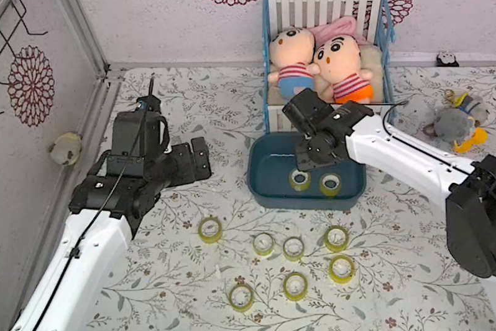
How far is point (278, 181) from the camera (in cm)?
99.9
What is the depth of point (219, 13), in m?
1.16
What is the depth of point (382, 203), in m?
0.98
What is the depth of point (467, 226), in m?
0.54
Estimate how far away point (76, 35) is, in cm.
116.5
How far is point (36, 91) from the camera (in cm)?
99.8
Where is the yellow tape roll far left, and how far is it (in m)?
(210, 229), 0.945 m
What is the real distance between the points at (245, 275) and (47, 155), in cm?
52.6
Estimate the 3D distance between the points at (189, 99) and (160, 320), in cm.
52.7
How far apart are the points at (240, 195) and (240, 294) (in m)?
0.21
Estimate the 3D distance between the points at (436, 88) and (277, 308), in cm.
67.4
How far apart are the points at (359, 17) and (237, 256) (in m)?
0.64
